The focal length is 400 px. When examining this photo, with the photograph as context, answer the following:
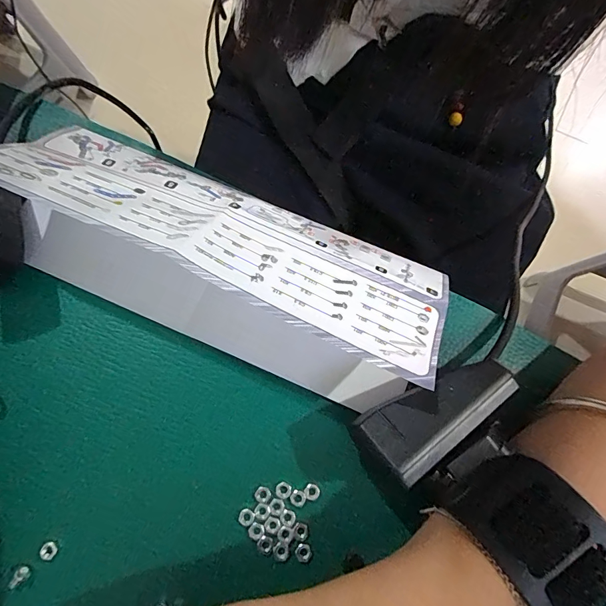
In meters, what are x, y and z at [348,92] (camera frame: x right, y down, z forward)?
(0.037, -0.172, 0.328)

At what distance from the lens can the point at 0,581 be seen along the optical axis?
17.1 cm

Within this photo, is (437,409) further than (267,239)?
No

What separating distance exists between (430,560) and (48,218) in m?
0.24

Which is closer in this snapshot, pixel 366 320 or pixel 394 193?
pixel 366 320

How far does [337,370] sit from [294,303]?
0.05m

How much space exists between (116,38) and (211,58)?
12.8 cm

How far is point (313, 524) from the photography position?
0.594 ft

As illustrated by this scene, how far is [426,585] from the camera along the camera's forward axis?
0.406 feet

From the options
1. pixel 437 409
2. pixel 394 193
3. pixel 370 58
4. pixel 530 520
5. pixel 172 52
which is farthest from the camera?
pixel 172 52

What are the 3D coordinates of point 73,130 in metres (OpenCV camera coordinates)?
(-0.132, -0.099, 0.229)

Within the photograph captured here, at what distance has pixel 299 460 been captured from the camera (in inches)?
7.43

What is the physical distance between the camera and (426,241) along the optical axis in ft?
1.21

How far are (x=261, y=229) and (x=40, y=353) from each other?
0.13 m

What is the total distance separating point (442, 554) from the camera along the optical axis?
0.427 feet

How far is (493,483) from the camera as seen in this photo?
0.15 m

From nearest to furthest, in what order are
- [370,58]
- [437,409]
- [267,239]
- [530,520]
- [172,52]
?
[530,520]
[437,409]
[267,239]
[370,58]
[172,52]

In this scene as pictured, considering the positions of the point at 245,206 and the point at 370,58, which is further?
the point at 370,58

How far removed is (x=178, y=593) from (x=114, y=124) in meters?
0.52

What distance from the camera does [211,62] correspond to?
1.907 feet

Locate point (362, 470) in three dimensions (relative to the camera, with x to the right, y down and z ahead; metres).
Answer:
(0.028, 0.078, 0.186)

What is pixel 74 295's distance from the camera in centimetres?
21.0

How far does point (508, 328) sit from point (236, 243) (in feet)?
0.46
